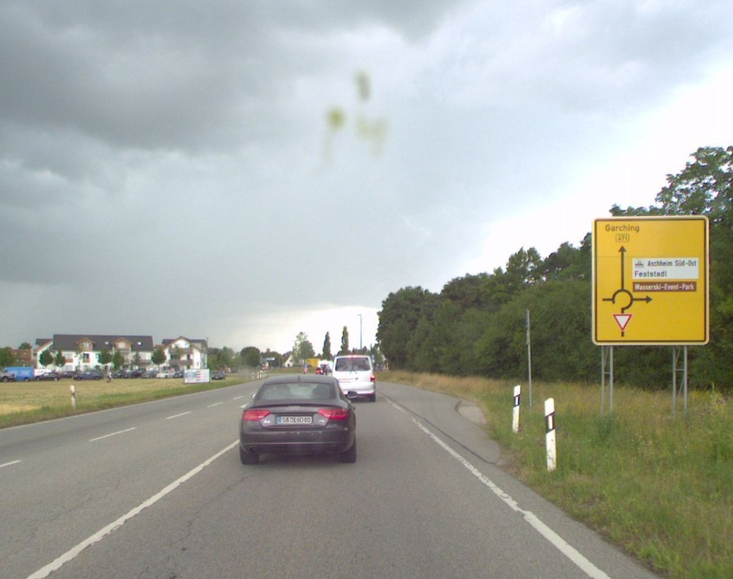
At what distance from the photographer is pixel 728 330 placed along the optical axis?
2208 centimetres

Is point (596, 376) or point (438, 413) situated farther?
point (596, 376)

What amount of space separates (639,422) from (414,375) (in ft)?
150

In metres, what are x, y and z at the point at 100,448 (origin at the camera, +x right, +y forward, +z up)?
(-5.19, 11.77, -3.07)

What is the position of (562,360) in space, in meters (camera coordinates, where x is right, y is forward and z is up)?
(10.64, 34.10, -3.91)

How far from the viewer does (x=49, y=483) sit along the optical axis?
26.7 ft

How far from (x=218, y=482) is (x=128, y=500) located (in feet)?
4.50

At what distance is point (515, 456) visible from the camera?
33.0 ft

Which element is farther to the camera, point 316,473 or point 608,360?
point 608,360

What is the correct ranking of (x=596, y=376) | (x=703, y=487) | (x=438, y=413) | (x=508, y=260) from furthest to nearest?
(x=508, y=260) → (x=596, y=376) → (x=438, y=413) → (x=703, y=487)

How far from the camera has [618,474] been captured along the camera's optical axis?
26.3ft

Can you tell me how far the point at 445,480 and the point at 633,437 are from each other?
4273mm

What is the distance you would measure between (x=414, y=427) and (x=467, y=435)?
1835 millimetres

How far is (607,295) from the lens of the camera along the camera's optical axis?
1464 centimetres

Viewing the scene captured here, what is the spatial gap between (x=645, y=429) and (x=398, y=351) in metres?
67.6

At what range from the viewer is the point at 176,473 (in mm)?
8773

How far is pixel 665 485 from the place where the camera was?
7.72 m

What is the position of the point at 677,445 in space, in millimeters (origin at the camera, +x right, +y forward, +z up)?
(5289, 10575, -2643)

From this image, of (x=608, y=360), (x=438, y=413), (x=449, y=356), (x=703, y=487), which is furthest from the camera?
(x=449, y=356)

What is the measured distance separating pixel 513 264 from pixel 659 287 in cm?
4800

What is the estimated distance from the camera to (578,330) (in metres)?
31.1

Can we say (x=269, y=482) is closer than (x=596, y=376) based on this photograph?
Yes

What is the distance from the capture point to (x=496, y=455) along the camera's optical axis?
33.2 ft
